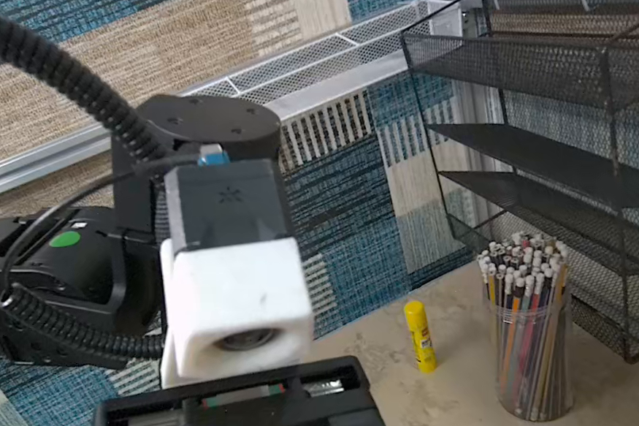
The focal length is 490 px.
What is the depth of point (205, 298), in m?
0.120
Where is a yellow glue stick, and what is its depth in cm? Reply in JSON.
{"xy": [414, 310], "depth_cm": 63.4}
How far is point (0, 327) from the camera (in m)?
0.259
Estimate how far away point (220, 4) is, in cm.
64.0
